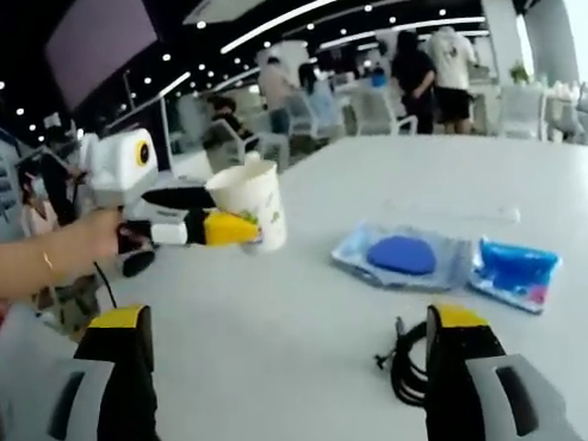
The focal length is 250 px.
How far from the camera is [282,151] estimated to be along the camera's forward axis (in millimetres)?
2987

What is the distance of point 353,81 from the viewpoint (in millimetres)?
3009

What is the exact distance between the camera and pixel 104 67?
0.481 meters

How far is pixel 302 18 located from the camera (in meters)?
4.050

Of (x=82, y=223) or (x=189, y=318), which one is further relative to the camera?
(x=189, y=318)

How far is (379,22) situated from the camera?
3998mm

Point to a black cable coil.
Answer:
(408, 361)

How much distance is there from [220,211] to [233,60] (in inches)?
226.02

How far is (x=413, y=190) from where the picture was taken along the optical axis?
0.551 m

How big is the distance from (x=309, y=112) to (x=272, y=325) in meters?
2.666

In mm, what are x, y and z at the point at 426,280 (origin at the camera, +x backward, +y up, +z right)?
(-307, -85, 181)

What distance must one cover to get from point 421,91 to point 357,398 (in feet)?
8.767

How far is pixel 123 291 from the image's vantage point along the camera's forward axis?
0.461 m

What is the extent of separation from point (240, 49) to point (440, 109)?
14.691 ft

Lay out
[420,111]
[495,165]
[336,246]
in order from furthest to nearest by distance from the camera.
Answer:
1. [420,111]
2. [495,165]
3. [336,246]

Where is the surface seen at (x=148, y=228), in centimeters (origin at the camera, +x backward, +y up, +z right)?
(-20.3, -0.9, -13.2)

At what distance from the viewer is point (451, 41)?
1.600m

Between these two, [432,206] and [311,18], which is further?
[311,18]
